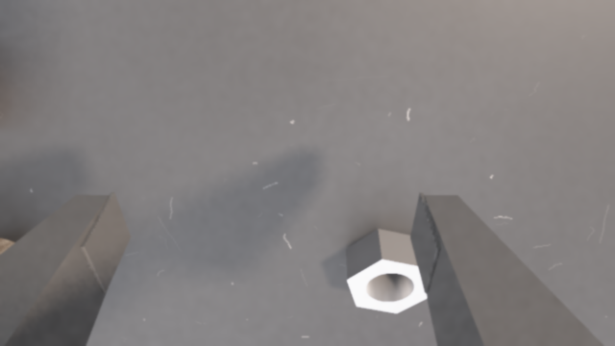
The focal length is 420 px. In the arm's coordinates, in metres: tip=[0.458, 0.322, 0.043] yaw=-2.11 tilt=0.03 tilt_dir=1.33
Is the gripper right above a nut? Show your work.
Nut: pixel (381, 259)
Spot straight below the gripper: (284, 112)
Offset right in the image ≈ 0.038 m
Offset up in the image ≈ -0.055 m
Image right, in the arm's axes = (cos(yaw), sin(yaw)) = (cos(-2.11), sin(-2.11)) = (-0.513, -0.858)
Image up, in the arm's axes = (-sin(yaw), cos(yaw)) = (0.858, -0.513)
Move = offset right × image right + offset up × image up = 0.038 × (-0.513, -0.858) + (-0.055) × (0.858, -0.513) = (-0.067, -0.004) m
New position = tip + move = (0.458, 0.322) + (-0.067, -0.004) = (0.391, 0.318) m
Length of the move = √((-0.067)² + (-0.004)²) = 0.067 m
Lined up (within 0.02 m)? 0.067 ≥ 0.02, so no
